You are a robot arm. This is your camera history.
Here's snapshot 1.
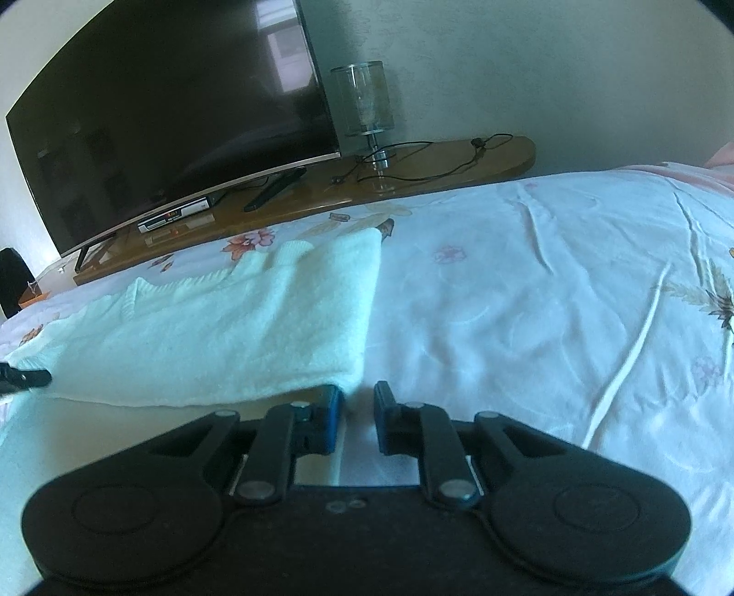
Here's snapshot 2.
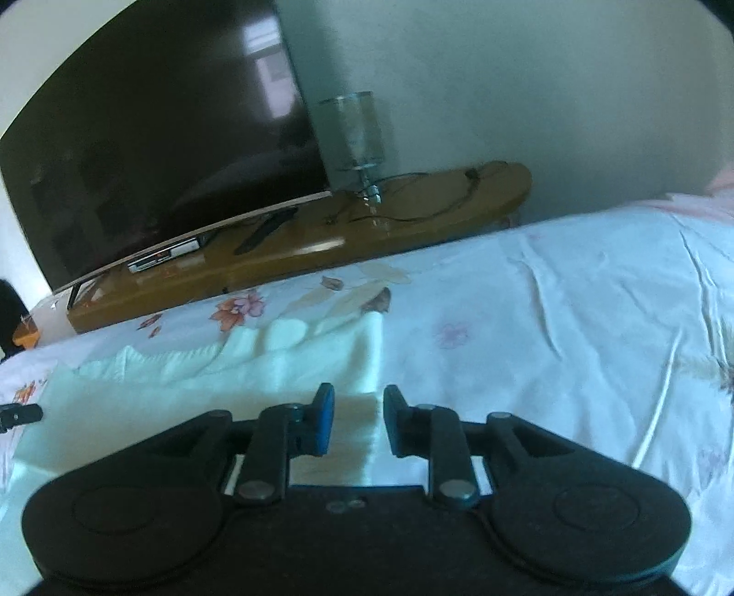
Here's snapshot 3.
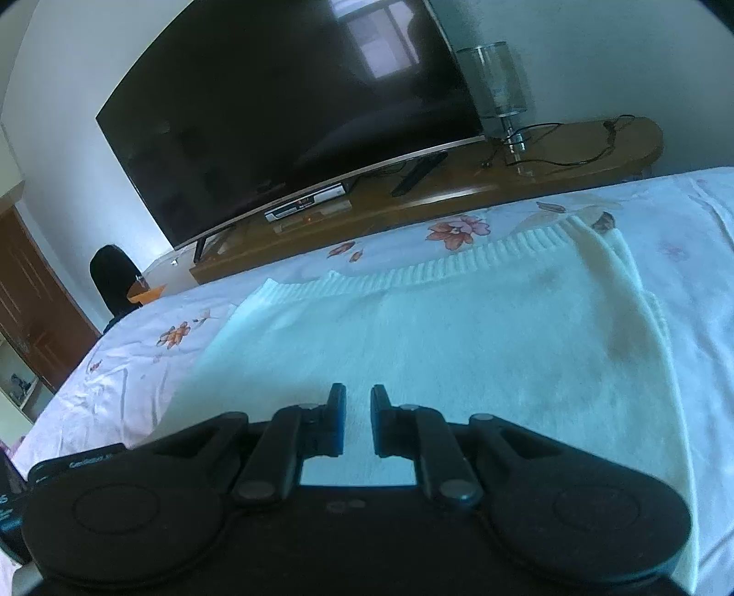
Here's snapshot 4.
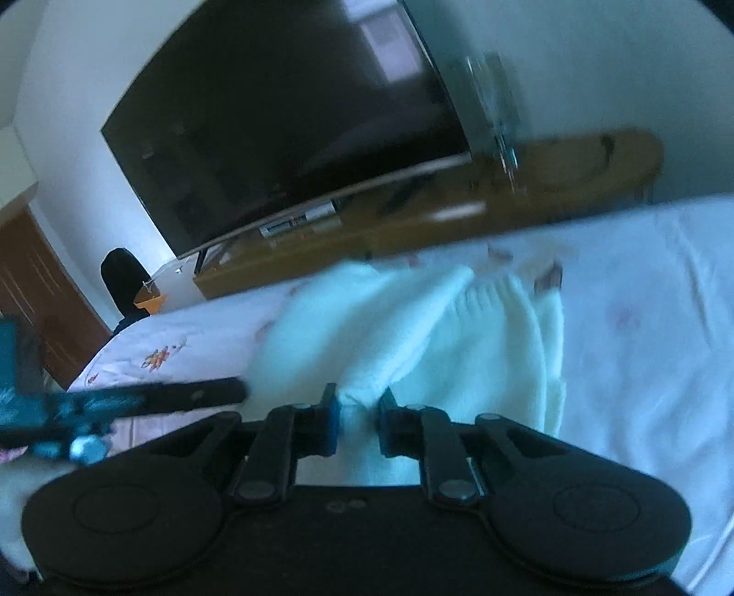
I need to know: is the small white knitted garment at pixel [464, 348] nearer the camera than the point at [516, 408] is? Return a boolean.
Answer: False
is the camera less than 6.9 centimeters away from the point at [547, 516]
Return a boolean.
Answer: True
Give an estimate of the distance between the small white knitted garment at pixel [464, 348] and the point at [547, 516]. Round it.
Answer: 18 centimeters
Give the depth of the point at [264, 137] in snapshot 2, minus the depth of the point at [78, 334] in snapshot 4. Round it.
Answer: -183 centimeters
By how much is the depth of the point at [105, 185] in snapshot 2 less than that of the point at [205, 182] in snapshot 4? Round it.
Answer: 24 centimeters
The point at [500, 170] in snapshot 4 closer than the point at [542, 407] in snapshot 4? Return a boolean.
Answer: False
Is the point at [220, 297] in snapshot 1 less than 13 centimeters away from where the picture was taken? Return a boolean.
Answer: False
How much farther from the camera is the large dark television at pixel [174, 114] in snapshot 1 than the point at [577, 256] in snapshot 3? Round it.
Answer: 43 centimeters
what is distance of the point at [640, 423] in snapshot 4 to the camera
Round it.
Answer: 13 centimeters
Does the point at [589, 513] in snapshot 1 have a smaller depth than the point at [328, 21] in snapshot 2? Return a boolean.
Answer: True
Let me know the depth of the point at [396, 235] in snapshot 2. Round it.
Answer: 61 centimeters
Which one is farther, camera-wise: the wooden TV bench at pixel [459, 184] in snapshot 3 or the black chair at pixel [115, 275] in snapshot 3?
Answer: The black chair
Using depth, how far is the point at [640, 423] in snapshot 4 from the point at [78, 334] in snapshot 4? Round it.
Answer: 374 centimeters
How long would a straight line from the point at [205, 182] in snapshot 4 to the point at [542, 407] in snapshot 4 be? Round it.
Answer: 109 centimeters
